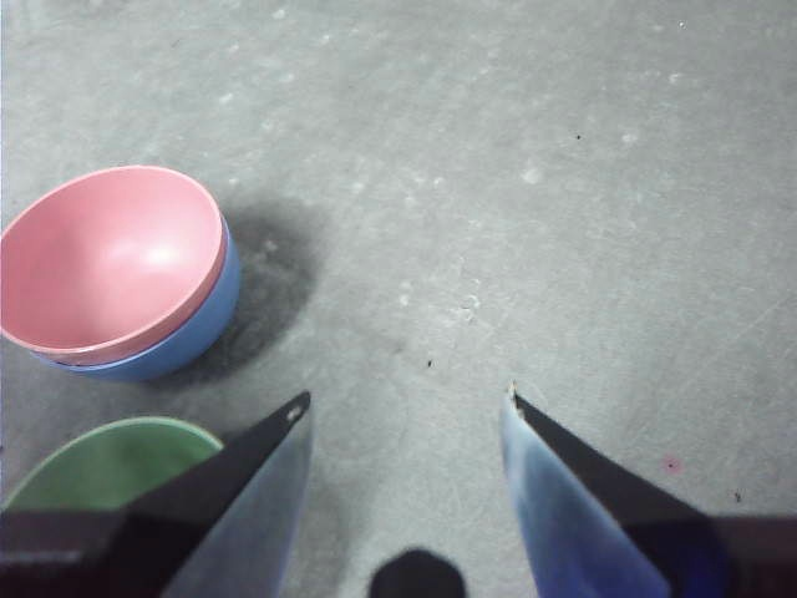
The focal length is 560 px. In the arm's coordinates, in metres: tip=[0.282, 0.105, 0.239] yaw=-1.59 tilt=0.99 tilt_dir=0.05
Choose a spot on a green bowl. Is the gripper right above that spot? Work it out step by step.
Green bowl: pixel (113, 462)
Where the gripper would land: (439, 558)
Offset right in the image: about -0.188 m
Offset up in the image: about 0.052 m
Image right, in the arm's axes = (cos(yaw), sin(yaw)) = (cos(-1.59), sin(-1.59)) = (-0.019, -1.000)
Image up, in the arm's axes = (-sin(yaw), cos(yaw)) = (1.000, -0.019)
Move = offset right * image right + offset up * image up = -0.188 * (-0.019, -1.000) + 0.052 * (1.000, -0.019) = (0.056, 0.187) m
Target = tip + move = (0.282, 0.105) + (0.056, 0.187) = (0.338, 0.292) m
Length of the move = sqrt(0.056^2 + 0.187^2) = 0.195 m
Lined up (within 0.02 m)? 0.195 >= 0.02, so no
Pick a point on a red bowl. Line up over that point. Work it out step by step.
Red bowl: pixel (106, 256)
Where the gripper would land: (439, 558)
Offset right in the image: about -0.243 m
Offset up in the image: about 0.210 m
Image right, in the arm's axes = (cos(yaw), sin(yaw)) = (cos(-1.59), sin(-1.59)) = (-0.019, -1.000)
Image up, in the arm's axes = (-sin(yaw), cos(yaw)) = (1.000, -0.019)
Move = offset right * image right + offset up * image up = -0.243 * (-0.019, -1.000) + 0.210 * (1.000, -0.019) = (0.215, 0.239) m
Target = tip + move = (0.282, 0.105) + (0.215, 0.239) = (0.497, 0.344) m
Length of the move = sqrt(0.215^2 + 0.239^2) = 0.321 m
Already lined up (within 0.02 m)? 0.321 >= 0.02, so no
